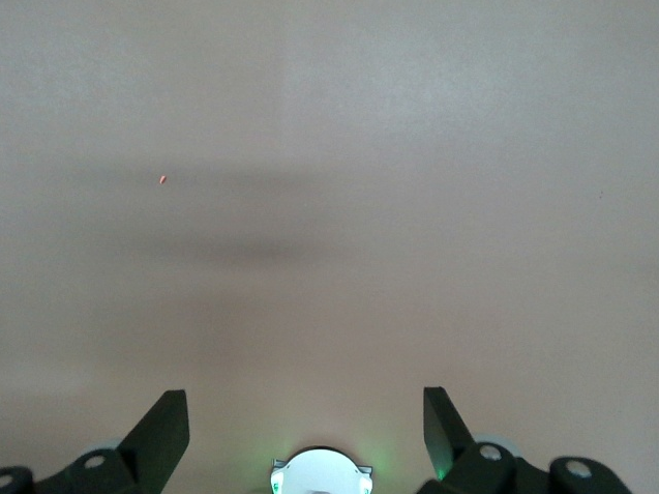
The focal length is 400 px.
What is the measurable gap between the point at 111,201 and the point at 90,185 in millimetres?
37

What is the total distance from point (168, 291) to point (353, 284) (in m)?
0.303

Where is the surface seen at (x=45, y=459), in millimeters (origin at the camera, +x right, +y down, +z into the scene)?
(-549, 410, 771)

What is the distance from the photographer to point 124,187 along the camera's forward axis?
1.989ft

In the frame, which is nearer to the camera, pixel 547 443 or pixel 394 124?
pixel 394 124

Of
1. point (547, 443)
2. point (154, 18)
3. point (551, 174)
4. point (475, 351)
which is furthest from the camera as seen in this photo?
point (547, 443)

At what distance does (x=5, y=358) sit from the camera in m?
0.705

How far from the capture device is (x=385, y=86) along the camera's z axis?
21.62 inches

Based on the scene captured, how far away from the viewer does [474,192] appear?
1.925 ft

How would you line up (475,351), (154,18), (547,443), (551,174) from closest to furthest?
(154,18), (551,174), (475,351), (547,443)

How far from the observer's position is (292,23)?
20.87 inches

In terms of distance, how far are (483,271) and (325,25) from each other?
42.5 cm

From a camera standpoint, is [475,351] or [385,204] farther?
[475,351]

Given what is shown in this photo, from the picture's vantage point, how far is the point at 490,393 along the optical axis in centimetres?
68.7

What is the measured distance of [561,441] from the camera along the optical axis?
71.1 centimetres

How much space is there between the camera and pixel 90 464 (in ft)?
0.334

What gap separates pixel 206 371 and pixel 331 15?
1.939 ft

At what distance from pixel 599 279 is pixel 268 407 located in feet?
1.937

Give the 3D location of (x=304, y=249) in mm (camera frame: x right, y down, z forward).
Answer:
(-38, 3, 623)

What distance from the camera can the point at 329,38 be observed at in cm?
53.4

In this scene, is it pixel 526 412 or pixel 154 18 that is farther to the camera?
pixel 526 412

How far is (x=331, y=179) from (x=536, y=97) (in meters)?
0.305

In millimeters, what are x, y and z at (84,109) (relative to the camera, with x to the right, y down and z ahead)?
(-353, -198, 574)
